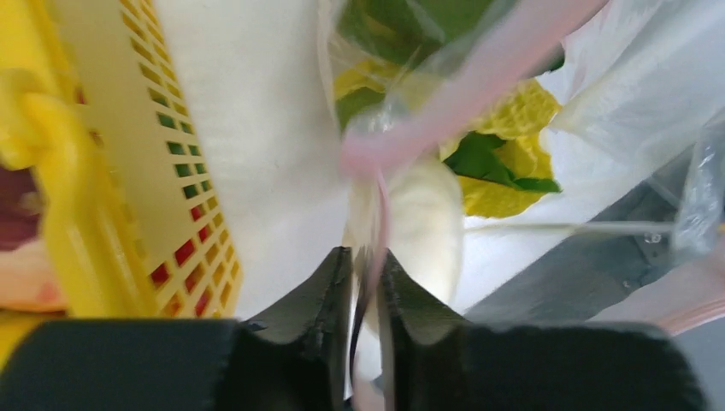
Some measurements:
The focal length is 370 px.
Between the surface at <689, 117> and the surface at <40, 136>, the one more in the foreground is the surface at <40, 136>.
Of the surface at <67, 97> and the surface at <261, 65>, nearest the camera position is the surface at <67, 97>.
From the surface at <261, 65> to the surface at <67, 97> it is 9.3 inches.
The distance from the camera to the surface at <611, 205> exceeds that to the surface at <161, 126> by 6.1 inches.
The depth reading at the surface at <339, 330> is 3.7 inches.
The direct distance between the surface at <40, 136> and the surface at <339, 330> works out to 3.6 inches.
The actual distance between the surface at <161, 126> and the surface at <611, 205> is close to 16.1 inches.
